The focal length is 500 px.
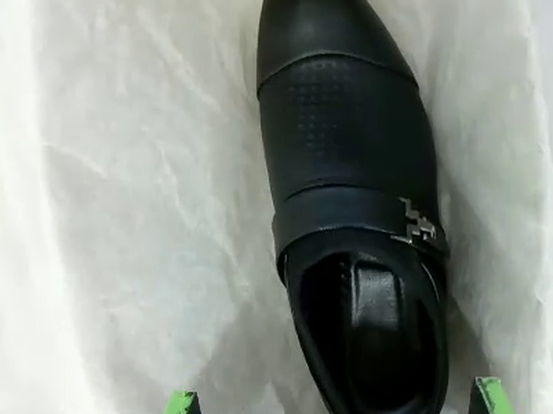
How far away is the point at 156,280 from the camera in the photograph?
20.9 cm

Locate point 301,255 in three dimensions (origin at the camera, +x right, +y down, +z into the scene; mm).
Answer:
(8, 15, 158)

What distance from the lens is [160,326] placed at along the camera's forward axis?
20.8 centimetres

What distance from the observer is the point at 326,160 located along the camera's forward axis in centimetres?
16.5

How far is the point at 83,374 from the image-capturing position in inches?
7.77

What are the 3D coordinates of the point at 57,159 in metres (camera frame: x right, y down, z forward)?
(-0.092, -0.021, 0.197)

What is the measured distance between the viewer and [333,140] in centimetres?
16.7

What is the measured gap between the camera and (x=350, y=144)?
16.6cm

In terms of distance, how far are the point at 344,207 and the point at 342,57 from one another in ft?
0.190

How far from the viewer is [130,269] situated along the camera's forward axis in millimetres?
205

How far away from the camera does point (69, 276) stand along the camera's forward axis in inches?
7.68

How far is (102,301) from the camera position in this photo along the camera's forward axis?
7.86 inches

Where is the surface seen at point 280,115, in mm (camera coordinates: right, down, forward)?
(1, -33, 180)

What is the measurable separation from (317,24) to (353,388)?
14.0 cm

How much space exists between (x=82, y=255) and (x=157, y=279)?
3.4 cm
